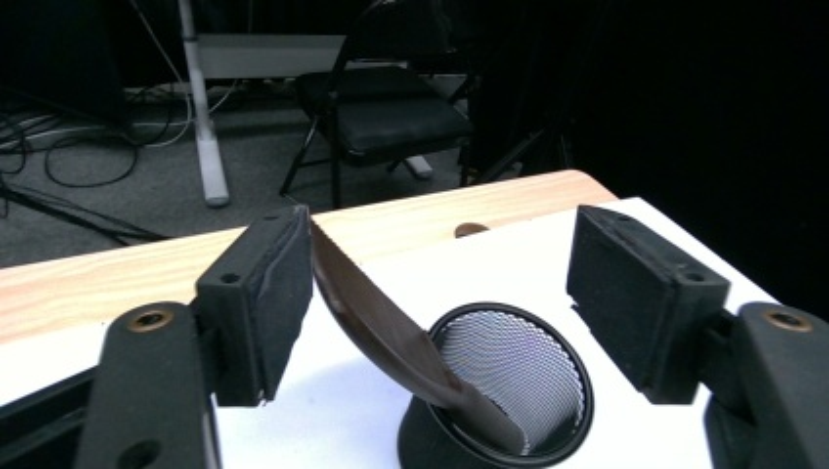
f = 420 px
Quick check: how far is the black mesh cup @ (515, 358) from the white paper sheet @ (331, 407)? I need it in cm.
12.8 cm
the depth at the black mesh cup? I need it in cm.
25.9 cm
